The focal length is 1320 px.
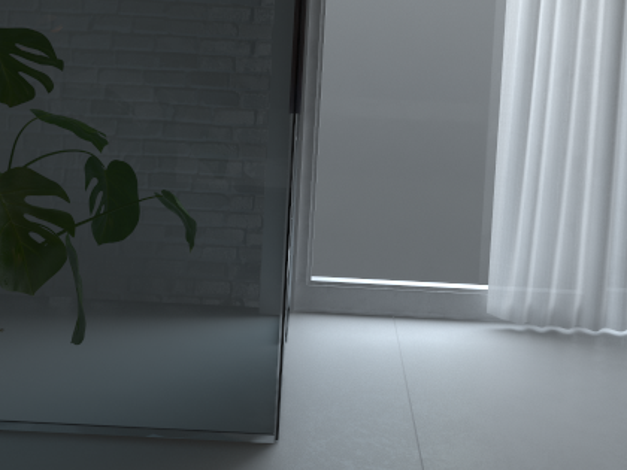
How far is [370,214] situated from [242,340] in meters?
1.31

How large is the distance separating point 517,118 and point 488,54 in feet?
0.83

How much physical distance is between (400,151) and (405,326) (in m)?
0.59

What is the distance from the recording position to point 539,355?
167 inches

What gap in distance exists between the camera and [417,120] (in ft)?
14.8

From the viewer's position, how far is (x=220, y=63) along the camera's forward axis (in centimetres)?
321

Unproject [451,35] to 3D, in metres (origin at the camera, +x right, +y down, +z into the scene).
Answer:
(0.47, -0.68, 4.44)

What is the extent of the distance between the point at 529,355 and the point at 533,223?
0.47m

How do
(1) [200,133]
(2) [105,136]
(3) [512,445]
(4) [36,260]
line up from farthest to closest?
(3) [512,445]
(1) [200,133]
(2) [105,136]
(4) [36,260]

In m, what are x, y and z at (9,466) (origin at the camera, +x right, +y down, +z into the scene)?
(-0.71, 0.53, 3.19)

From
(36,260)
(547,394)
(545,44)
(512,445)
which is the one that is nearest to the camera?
(36,260)

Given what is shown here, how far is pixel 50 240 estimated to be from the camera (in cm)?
230

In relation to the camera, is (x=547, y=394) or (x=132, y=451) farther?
(x=547, y=394)

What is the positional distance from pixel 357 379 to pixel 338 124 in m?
0.98

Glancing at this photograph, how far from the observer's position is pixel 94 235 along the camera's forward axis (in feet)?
9.88

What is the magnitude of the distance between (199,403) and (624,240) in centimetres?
174

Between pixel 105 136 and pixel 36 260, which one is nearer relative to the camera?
pixel 36 260

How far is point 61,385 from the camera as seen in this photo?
3.39 m

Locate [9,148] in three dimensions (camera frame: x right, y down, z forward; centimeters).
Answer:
(-75, -21, 326)

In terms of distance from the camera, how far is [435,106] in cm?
449

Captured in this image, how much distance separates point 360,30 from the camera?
14.6 ft

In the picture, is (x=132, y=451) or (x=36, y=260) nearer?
(x=36, y=260)

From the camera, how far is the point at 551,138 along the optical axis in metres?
4.40
